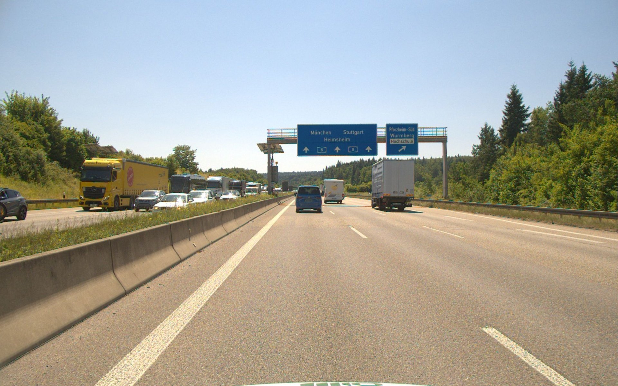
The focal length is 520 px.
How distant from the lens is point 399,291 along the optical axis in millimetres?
7862

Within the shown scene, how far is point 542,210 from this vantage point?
2962 centimetres

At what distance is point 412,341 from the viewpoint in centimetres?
520

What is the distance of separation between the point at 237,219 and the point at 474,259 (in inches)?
480

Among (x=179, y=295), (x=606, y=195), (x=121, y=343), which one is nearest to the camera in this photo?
(x=121, y=343)

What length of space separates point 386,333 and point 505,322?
4.99ft

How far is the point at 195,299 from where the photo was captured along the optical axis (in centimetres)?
719

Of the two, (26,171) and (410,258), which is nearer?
(410,258)

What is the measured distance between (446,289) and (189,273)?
454cm

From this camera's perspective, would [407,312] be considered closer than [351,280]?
Yes

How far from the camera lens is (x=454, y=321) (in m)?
6.04

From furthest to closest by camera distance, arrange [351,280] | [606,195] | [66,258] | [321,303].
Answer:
[606,195] → [351,280] → [321,303] → [66,258]

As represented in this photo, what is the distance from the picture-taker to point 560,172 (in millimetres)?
35926

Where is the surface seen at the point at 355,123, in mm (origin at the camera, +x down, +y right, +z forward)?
(-7393, 4787, 60142)

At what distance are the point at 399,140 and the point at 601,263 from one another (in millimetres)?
49914

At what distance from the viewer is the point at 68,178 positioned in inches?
2326

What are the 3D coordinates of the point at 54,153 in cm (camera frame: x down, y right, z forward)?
(-405, -3010, 6023)

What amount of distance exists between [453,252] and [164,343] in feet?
29.8

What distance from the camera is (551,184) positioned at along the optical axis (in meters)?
37.7

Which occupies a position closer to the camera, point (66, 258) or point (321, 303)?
point (66, 258)

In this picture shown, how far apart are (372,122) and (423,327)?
55.4m

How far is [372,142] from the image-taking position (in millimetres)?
60099

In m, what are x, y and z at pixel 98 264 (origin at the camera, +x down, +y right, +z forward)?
(0.95, -2.88, 6.95)
